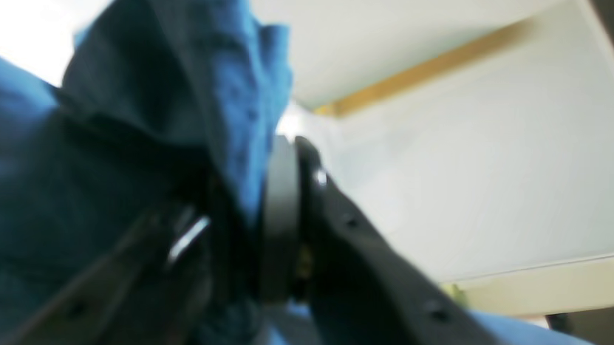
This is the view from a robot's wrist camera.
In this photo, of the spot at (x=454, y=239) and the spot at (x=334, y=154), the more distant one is the spot at (x=334, y=154).
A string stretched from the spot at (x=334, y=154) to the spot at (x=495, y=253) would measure 34.7 centimetres.
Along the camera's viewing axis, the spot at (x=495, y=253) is 68.8 centimetres out.
